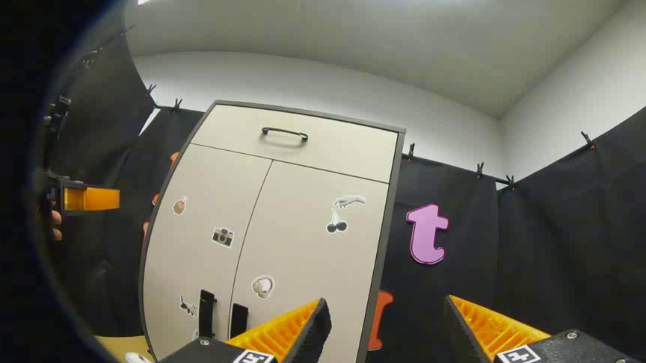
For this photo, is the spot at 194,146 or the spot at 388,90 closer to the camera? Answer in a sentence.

Of the spot at 194,146 and the spot at 388,90, the camera is closer to the spot at 194,146.

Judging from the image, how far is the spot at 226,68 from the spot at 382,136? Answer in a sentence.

The vector from the spot at 226,68 to the spot at 382,136 has a length of 2081 millimetres.

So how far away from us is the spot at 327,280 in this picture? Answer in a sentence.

The camera is separated from the spot at 327,280 by 388 millimetres.

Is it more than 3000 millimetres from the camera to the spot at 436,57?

No.

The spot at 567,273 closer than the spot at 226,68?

Yes.

